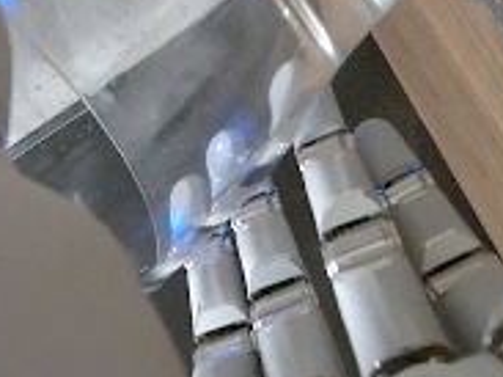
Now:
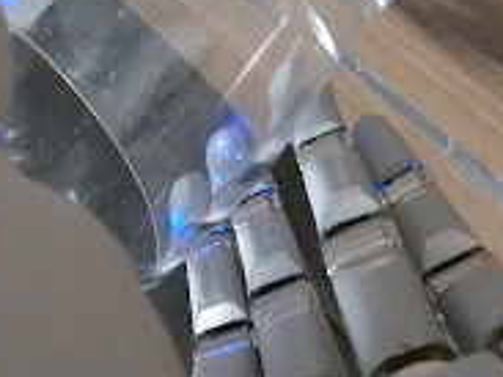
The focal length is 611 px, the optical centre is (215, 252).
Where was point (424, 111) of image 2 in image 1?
out of view
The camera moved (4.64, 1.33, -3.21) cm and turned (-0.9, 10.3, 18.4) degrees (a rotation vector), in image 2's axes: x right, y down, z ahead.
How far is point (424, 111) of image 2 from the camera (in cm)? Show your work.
In image 1: out of view, so can't triangulate
Depth ≈ 27.4 cm
